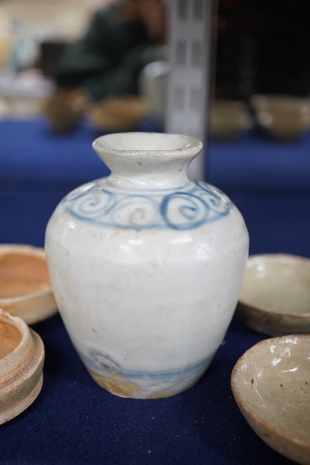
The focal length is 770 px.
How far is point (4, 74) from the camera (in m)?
1.822
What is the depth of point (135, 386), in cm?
69.2
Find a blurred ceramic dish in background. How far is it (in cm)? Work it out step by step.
Position in the image: (118, 113)
Edges: (88, 119), (148, 108)
Size in the image = √((148 − 88)² + (119 − 108)²) = 61 px
True size ≈ 11.6 cm
Distance from the camera = focal length × true size ÷ size in the image = 770 × 11.6 ÷ 61 = 146.4 cm
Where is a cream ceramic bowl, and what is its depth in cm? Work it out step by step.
Position in the image: (229, 119)
Edges: (210, 120), (252, 118)
Size in the image = √((252 − 210)² + (120 − 118)²) = 42 px
True size ≈ 7.6 cm
Distance from the camera = focal length × true size ÷ size in the image = 770 × 7.6 ÷ 42 = 139.3 cm
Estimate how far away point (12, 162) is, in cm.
132.3
